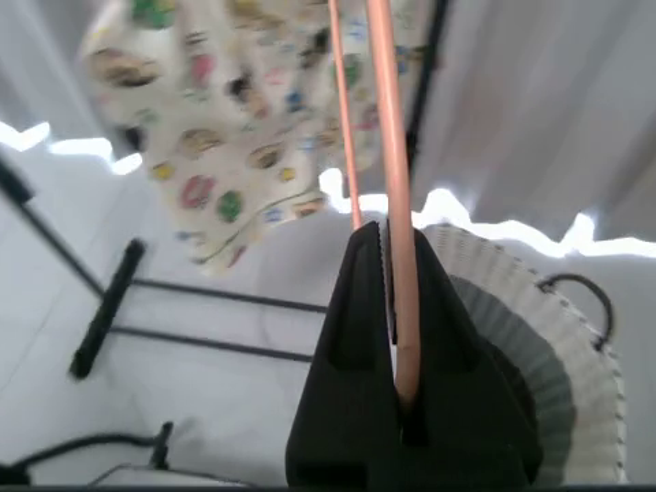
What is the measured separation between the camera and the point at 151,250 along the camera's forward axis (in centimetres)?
128.9

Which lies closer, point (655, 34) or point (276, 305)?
point (655, 34)

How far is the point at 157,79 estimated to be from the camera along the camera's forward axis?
1.304 feet

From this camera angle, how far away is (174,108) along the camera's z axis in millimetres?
430

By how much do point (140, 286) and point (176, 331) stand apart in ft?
0.572

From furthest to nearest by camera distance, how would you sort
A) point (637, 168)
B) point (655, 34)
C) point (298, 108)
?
point (637, 168) > point (655, 34) > point (298, 108)

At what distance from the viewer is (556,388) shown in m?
0.821

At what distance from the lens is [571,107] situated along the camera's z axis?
35.71 inches

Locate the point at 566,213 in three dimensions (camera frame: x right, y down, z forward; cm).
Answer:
(67.0, -9.1, 120.5)

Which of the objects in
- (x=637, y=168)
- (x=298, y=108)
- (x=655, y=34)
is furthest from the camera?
(x=637, y=168)

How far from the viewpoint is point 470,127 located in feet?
3.331

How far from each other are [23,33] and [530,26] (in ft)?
3.720

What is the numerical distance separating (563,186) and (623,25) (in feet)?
1.473

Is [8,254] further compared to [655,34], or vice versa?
[8,254]

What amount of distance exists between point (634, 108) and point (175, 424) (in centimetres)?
125.1

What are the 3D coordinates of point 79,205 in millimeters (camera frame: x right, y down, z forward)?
(-744, -122, 1353)

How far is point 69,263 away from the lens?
1.031m

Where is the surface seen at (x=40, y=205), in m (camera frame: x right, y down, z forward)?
(-0.861, -0.121, 1.351)

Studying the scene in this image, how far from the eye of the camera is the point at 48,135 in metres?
1.407

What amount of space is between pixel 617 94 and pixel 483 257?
0.433 meters

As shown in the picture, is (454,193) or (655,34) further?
(454,193)

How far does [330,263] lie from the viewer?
4.160 ft

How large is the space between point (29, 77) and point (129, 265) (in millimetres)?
562
